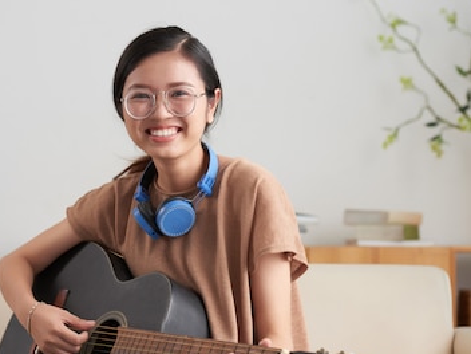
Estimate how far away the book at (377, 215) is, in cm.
329.7
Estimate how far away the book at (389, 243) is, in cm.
328.3
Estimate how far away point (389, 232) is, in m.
3.30
